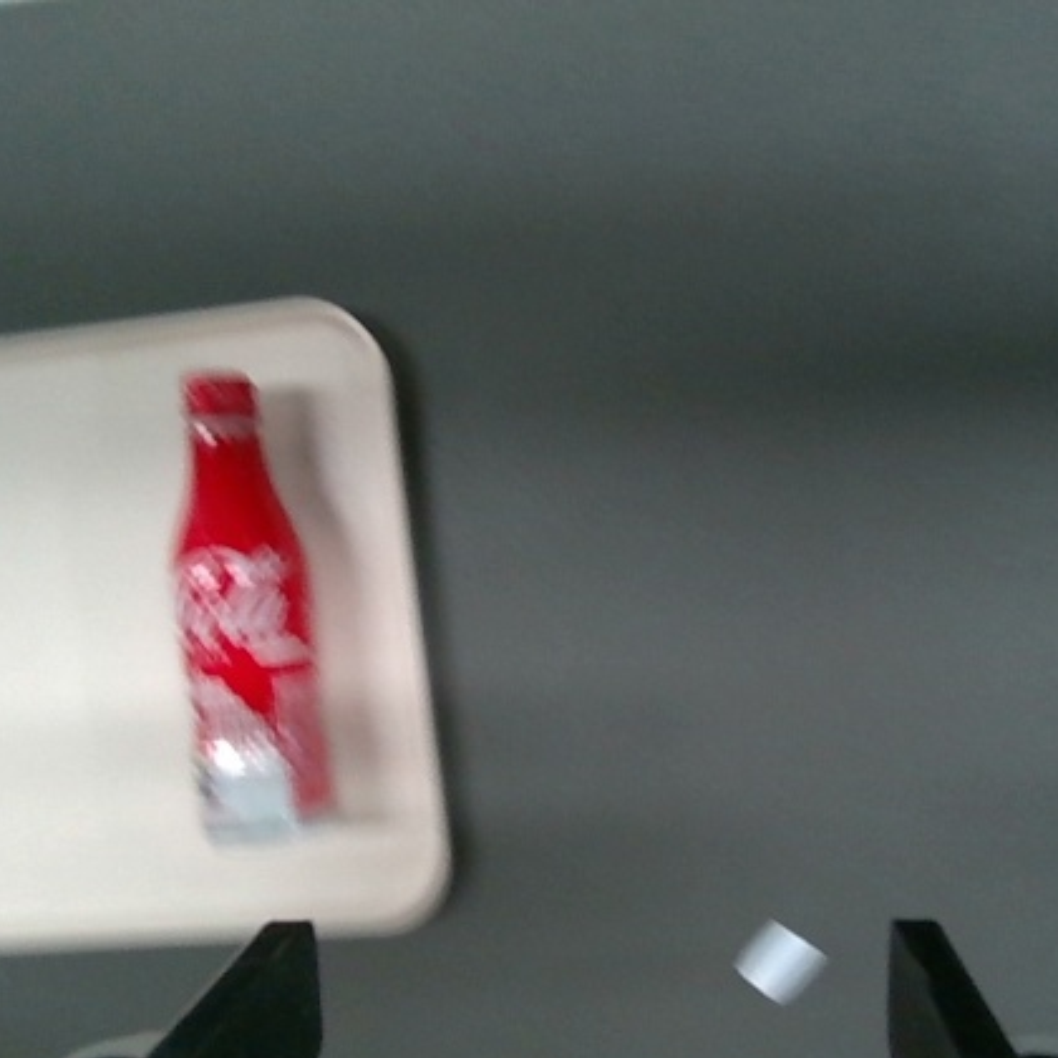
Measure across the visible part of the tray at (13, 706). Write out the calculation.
Physical span ≈ 27.0 cm
Endpoints: (113, 327), (145, 943)
Span in the image = √((145 − 113)² + (943 − 327)²) = 617 px
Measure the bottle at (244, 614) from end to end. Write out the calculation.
Physical span ≈ 18.0 cm
Endpoints: (217, 374), (270, 837)
Span in the image = √((270 − 217)² + (837 − 374)²) = 466 px
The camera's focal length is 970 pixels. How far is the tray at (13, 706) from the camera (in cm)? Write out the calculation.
Depth = focal length × physical span ÷ span in the image = 970 × 27.0 ÷ 617 = 42.4 cm
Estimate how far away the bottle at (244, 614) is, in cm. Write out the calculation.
Depth = focal length × physical span ÷ span in the image = 970 × 18.0 ÷ 466 = 37.5 cm
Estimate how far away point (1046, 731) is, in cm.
39.0
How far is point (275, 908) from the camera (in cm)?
41.8
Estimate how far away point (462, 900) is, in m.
0.415
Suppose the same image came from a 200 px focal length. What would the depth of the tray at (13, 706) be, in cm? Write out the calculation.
Depth = focal length × physical span ÷ span in the image = 200 × 27.0 ÷ 617 = 8.8 cm
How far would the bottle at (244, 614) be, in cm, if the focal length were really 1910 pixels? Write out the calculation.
Depth = focal length × physical span ÷ span in the image = 1910 × 18.0 ÷ 466 = 73.8 cm
